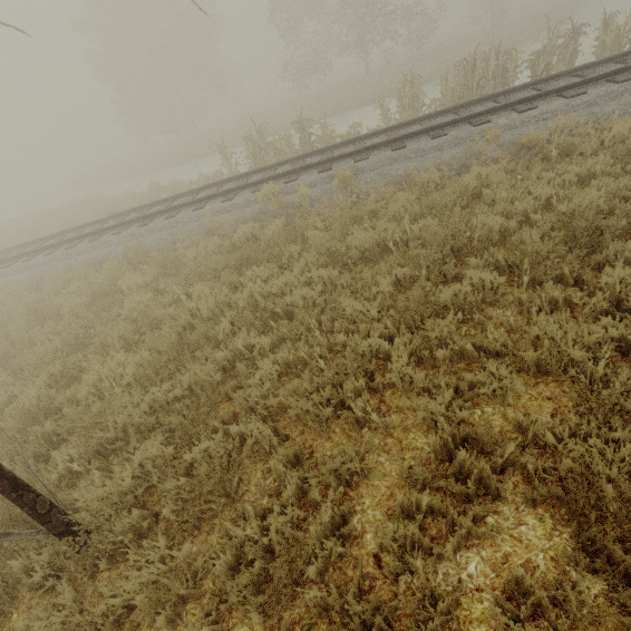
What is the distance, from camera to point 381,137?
10.9 m

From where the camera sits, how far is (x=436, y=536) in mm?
2838

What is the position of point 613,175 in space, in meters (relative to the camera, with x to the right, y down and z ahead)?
(4.92, -2.31, 6.07)

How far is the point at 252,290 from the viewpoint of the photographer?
19.0ft

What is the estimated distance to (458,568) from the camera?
104 inches

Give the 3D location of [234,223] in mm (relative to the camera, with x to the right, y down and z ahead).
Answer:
(-2094, -2367, 9144)

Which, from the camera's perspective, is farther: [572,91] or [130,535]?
[572,91]

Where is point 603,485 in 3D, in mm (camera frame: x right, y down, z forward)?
(1821, 1077, 2305)

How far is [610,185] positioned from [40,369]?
31.8 ft

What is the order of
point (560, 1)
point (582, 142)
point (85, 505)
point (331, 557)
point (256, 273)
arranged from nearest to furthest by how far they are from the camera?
point (331, 557) → point (85, 505) → point (256, 273) → point (582, 142) → point (560, 1)

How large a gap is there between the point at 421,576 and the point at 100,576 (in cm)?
300

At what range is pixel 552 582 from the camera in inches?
96.1

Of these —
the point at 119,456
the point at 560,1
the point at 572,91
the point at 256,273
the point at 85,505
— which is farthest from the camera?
the point at 560,1

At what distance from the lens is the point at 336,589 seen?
245cm

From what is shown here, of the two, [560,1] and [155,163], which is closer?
[155,163]

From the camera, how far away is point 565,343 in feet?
11.5

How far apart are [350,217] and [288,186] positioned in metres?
3.15

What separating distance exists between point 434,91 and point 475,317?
19.1 m

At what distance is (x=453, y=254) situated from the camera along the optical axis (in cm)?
554

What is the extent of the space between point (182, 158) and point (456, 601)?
3005cm

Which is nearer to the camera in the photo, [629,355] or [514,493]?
[514,493]

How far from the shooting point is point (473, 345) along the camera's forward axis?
13.5 ft

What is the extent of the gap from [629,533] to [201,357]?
486 centimetres
